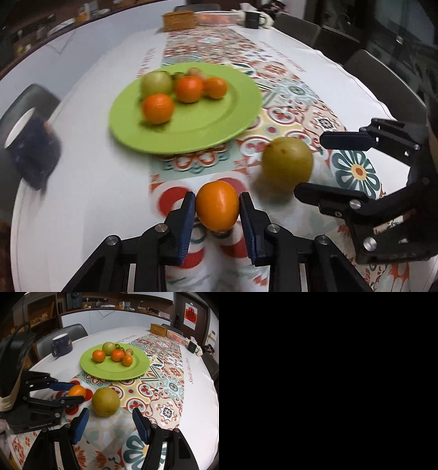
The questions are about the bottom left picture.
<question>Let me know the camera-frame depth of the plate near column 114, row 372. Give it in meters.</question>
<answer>Approximately 0.208 m.</answer>
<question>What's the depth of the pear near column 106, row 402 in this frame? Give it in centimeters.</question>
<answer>Estimated at 12.5 cm.</answer>
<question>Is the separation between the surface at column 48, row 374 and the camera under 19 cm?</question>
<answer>Yes</answer>
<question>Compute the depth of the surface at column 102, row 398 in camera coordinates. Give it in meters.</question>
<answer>Around 0.126 m.</answer>
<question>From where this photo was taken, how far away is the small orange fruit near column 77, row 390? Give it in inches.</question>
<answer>Roughly 5.9 in.</answer>
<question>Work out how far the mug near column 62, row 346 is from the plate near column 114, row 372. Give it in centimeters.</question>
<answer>~25.8 cm</answer>
